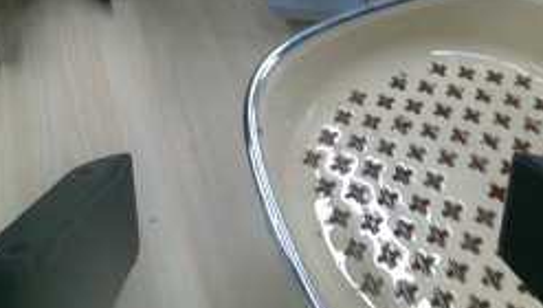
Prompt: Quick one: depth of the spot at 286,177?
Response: 17.2 centimeters.

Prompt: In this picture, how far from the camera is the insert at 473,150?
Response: 17.7 centimeters.

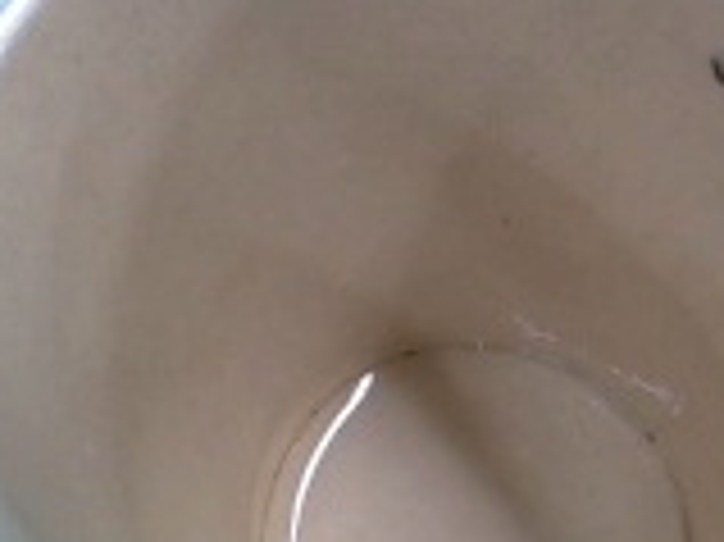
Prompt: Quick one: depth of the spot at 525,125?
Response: 12.7 centimeters.

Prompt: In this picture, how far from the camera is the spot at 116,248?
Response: 9.5 centimeters.

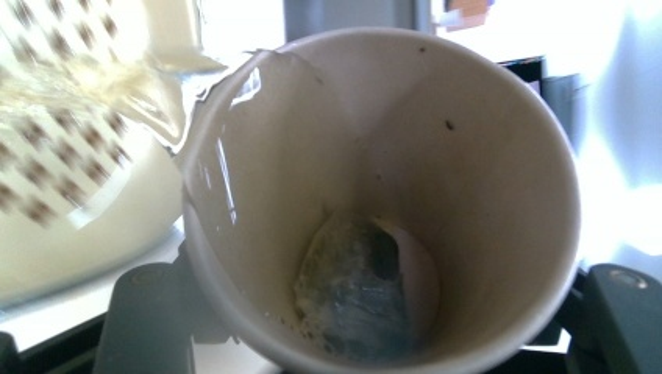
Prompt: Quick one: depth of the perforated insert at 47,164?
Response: 11.1 centimeters.

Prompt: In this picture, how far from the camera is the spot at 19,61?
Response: 10.4 centimeters.

